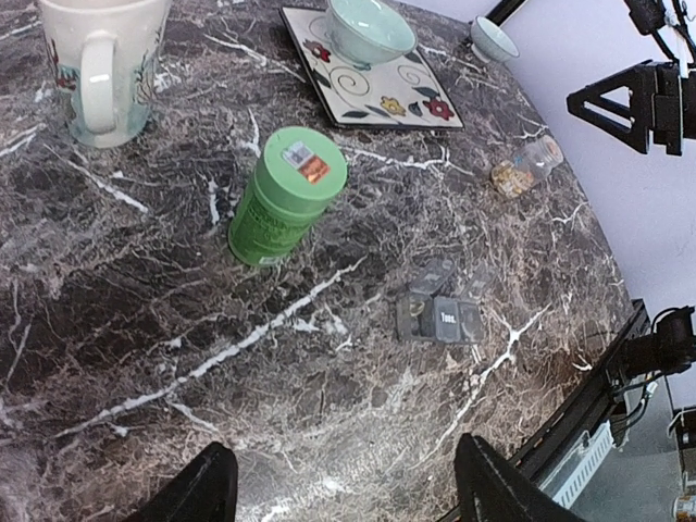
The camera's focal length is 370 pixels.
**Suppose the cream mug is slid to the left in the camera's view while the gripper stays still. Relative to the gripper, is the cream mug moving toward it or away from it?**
away from it

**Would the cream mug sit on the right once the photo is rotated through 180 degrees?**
yes

